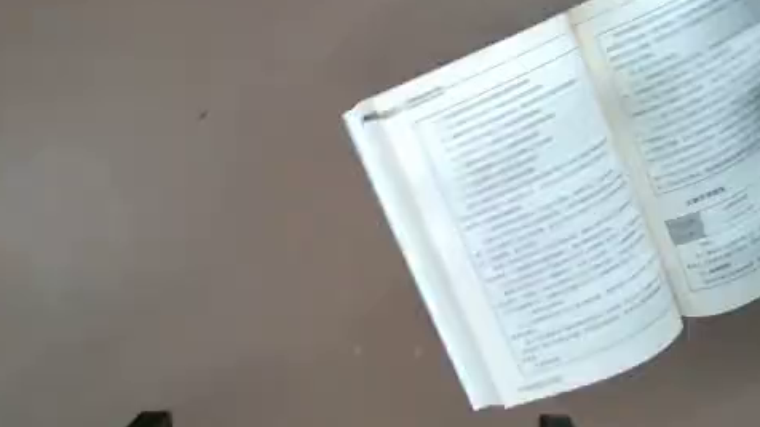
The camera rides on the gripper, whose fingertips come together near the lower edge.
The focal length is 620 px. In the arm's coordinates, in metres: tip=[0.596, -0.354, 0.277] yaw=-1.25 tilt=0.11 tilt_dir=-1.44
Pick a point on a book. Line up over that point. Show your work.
Book: pixel (621, 171)
Going straight down, the gripper lands at: (343, 235)
Gap right in the picture ≈ 0.188 m
Gap up in the picture ≈ 0.044 m
Picture right, in the arm's axes = (cos(yaw), sin(yaw)) = (cos(-1.25), sin(-1.25)) = (0.315, -0.949)
Picture up, in the arm's axes = (-sin(yaw), cos(yaw)) = (0.949, 0.315)
Move = gap right × picture right + gap up × picture up = 0.188 × (0.315, -0.949) + 0.044 × (0.949, 0.315) = (0.101, -0.165) m
New position = tip + move = (0.596, -0.354) + (0.101, -0.165) = (0.697, -0.519) m
Length of the move = √(0.101² + (-0.165)²) = 0.193 m
Already lined up (within 0.02 m)? 0.193 ≥ 0.02, so no
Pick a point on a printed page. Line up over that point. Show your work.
Printed page: pixel (746, 160)
Going straight down, the gripper lands at: (343, 235)
Gap right in the picture ≈ 0.277 m
Gap up in the picture ≈ 0.050 m
Picture right, in the arm's axes = (cos(yaw), sin(yaw)) = (cos(-1.25), sin(-1.25)) = (0.315, -0.949)
Picture up, in the arm's axes = (-sin(yaw), cos(yaw)) = (0.949, 0.315)
Move = gap right × picture right + gap up × picture up = 0.277 × (0.315, -0.949) + 0.050 × (0.949, 0.315) = (0.135, -0.247) m
New position = tip + move = (0.596, -0.354) + (0.135, -0.247) = (0.731, -0.601) m
Length of the move = √(0.135² + (-0.247)²) = 0.281 m
Already lined up (within 0.02 m)? 0.281 ≥ 0.02, so no
